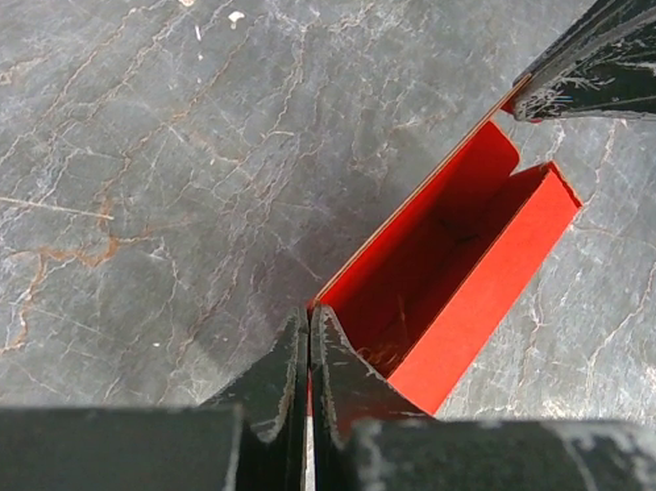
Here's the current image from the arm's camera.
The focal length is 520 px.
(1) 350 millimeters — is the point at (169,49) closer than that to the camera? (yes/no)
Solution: yes
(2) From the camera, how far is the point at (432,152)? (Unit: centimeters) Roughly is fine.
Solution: 29 centimeters or so.
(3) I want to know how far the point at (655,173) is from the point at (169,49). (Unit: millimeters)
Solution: Looks like 333 millimeters.
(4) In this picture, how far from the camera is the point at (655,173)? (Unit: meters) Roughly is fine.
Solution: Close to 0.37 meters.
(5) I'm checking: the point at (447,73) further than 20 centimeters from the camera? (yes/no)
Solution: yes
